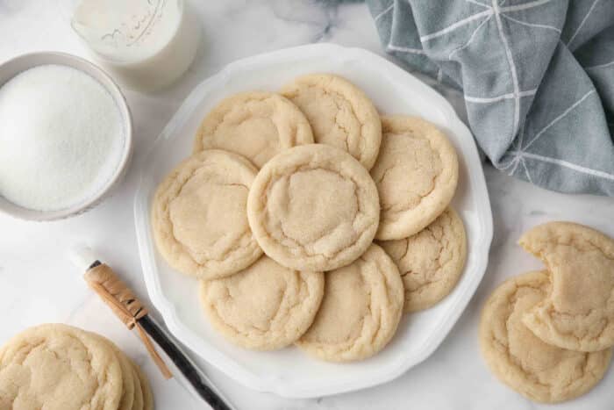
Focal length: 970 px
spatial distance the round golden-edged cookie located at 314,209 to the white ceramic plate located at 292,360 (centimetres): 11.7
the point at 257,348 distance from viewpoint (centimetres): 71.4
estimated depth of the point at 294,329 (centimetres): 70.6
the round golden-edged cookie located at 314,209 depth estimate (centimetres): 70.6
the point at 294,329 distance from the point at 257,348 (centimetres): 3.2
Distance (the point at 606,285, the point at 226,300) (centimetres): 28.1
